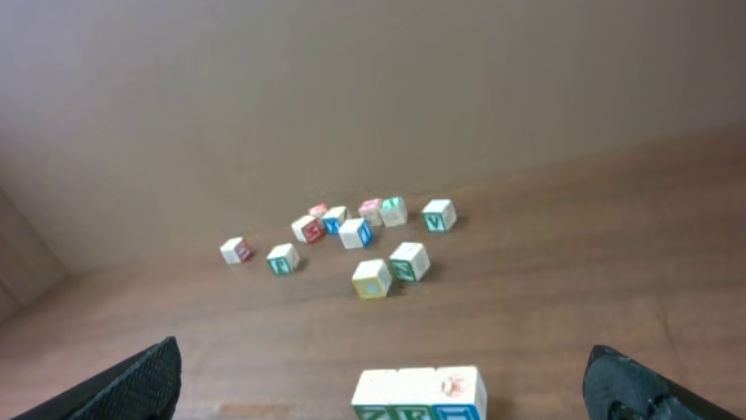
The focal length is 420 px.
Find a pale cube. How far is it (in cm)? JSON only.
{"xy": [370, 277], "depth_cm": 44.1}
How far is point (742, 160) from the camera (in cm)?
43.7
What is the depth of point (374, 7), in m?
0.55
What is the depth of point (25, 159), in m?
0.82
